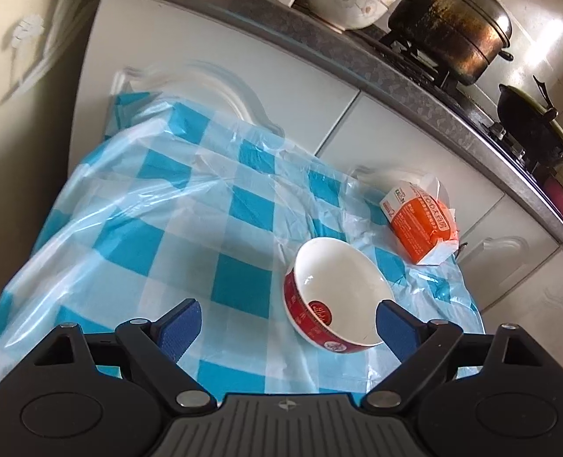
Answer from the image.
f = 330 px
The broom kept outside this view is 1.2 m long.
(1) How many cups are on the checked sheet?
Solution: There is one cup on the checked sheet.
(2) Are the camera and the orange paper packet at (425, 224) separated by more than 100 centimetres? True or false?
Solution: False.
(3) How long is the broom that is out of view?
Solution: The broom is 1.2 m long.
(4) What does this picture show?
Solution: A white and red cup and an orange and white packet sit on a blue and white checked plastic sheet in a kitchen, with black gripper fingers in front and pots on a stove above.
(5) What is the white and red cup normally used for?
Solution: Holding drinks
